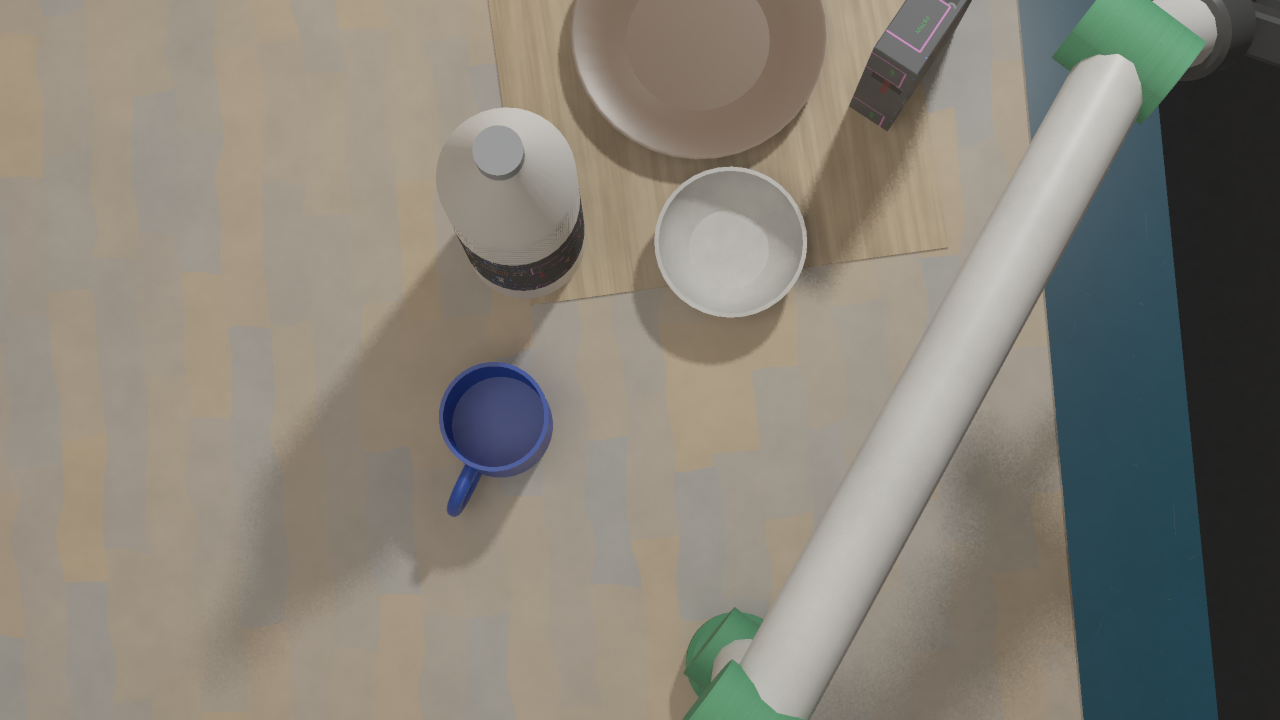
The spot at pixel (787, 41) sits 5.1 feet from the camera.
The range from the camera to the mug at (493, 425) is 5.1 feet.
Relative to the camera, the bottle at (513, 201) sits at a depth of 4.2 feet.
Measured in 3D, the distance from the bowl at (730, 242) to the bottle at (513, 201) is 1.0 feet.
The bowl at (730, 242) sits 5.1 feet from the camera.
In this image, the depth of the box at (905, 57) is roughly 4.6 feet.
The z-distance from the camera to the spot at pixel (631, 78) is 5.1 feet.
